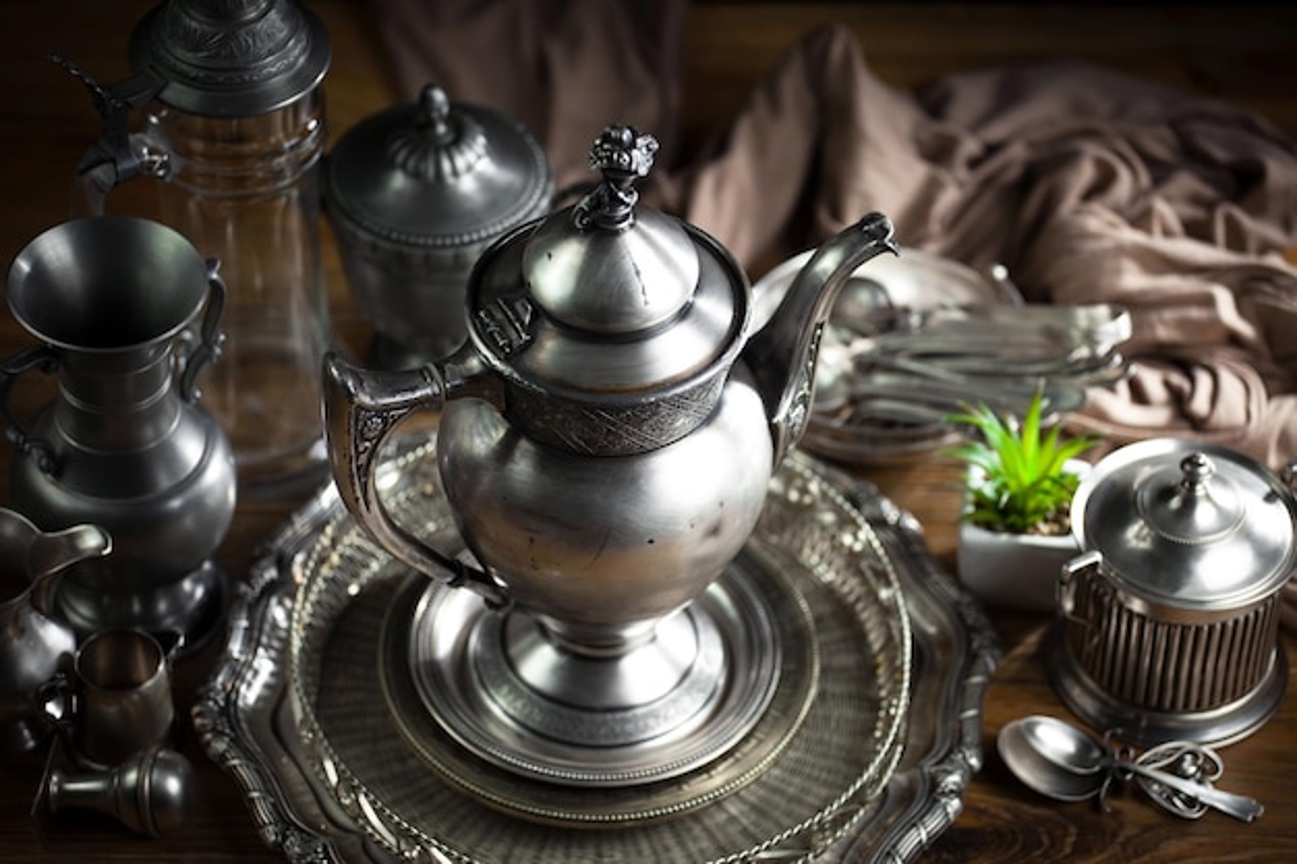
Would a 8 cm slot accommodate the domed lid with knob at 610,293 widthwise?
nope
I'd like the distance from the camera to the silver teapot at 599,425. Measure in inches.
approximately 47.1 in
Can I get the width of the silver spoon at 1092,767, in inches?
approximately 1.0 in
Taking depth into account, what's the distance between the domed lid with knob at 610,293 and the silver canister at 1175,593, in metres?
approximately 0.304 m
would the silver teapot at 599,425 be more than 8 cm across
yep
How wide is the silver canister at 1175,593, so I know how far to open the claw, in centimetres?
approximately 9.8 cm
